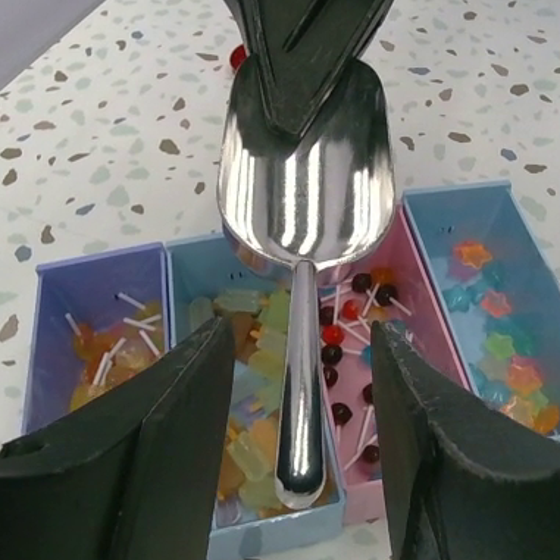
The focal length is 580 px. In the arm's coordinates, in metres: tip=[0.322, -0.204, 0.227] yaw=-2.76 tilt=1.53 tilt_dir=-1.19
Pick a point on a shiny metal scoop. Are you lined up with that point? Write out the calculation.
Shiny metal scoop: pixel (304, 209)
Where the gripper would land, going straight down: (323, 500)
Gap right in the picture ~ 0.000 m
Gap up in the picture ~ 0.053 m
Picture right, in the arm's axes = (cos(yaw), sin(yaw)) = (cos(-2.76), sin(-2.76)) = (-0.928, -0.372)
Picture up, in the arm's axes = (-sin(yaw), cos(yaw)) = (0.372, -0.928)
Move = gap right * picture right + gap up * picture up = 0.000 * (-0.928, -0.372) + 0.053 * (0.372, -0.928) = (0.020, -0.049) m
Goal = tip + move = (0.322, -0.204) + (0.020, -0.049) = (0.342, -0.253) m
Length of the move = sqrt(0.020**2 + (-0.049)**2) = 0.053 m
Lined up (within 0.02 m)? 0.053 >= 0.02, so no
